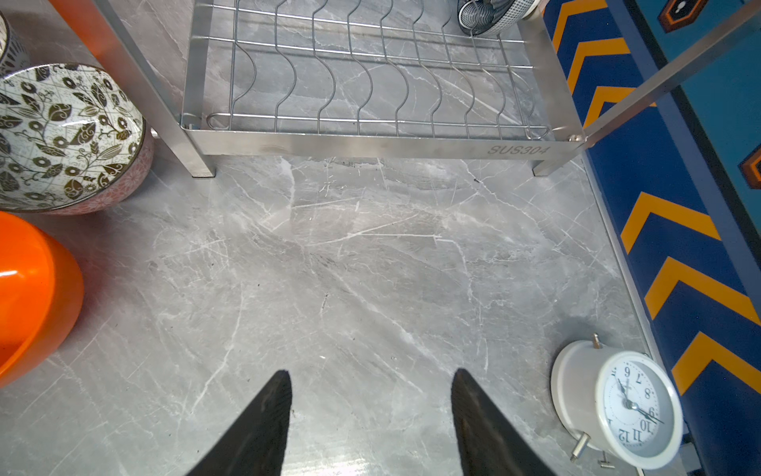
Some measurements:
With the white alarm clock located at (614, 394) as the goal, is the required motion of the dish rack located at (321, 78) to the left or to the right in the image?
right
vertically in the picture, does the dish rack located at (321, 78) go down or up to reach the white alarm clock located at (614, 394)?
down
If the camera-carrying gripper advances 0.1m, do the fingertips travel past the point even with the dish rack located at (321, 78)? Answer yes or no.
no
